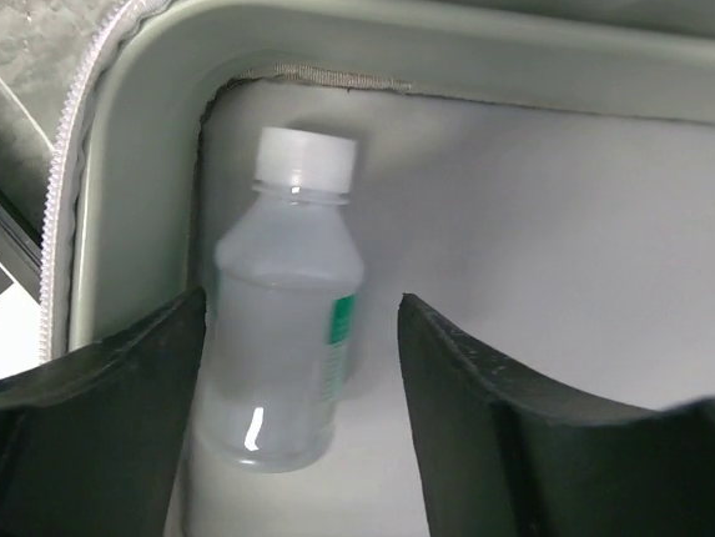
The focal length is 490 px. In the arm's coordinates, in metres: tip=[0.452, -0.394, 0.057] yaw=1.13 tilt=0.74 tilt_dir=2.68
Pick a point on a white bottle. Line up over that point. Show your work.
White bottle: pixel (290, 265)
Spot straight below the gripper: (300, 301)
Offset right in the image ≈ -0.003 m
Offset up in the image ≈ 0.013 m
Image right, in the arm's axes = (cos(yaw), sin(yaw)) = (cos(1.13), sin(1.13)) = (0.427, 0.904)
Image up, in the arm's axes = (-sin(yaw), cos(yaw)) = (-0.904, 0.427)
Move = offset right · image right + offset up · image up = -0.003 · (0.427, 0.904) + 0.013 · (-0.904, 0.427) = (-0.013, 0.003) m
Goal = tip + move = (0.452, -0.394) + (-0.013, 0.003) = (0.439, -0.391) m
Length of the move = √((-0.013)² + 0.003²) = 0.013 m
Lined up before moving (within 0.02 m)? 0.013 < 0.02, so yes
